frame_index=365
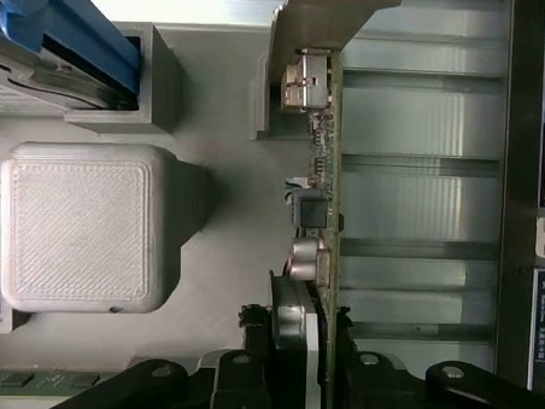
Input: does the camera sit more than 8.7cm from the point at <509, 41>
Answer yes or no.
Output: yes
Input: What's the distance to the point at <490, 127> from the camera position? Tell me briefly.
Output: 22.2cm or so.
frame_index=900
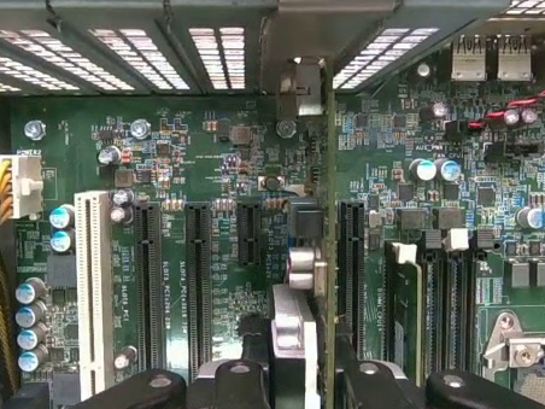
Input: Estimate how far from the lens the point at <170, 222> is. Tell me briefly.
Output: 19.2cm, roughly.
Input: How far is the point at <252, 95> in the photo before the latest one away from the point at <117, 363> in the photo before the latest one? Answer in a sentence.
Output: My estimate is 13.7cm.
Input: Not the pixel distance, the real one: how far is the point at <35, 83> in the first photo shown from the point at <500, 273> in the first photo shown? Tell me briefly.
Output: Around 19.9cm, point to point.
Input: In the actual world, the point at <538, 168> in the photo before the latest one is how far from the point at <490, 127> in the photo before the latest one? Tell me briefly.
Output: Looks like 2.8cm.
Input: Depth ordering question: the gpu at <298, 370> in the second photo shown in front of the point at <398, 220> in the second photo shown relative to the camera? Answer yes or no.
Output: yes
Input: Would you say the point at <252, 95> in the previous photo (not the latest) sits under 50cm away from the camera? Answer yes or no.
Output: yes
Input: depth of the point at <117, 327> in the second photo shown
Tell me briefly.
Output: Estimated at 19.3cm.
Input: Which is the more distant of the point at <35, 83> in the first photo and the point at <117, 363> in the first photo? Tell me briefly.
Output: the point at <117, 363> in the first photo
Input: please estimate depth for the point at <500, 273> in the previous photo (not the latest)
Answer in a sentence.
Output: Its depth is about 21.4cm.
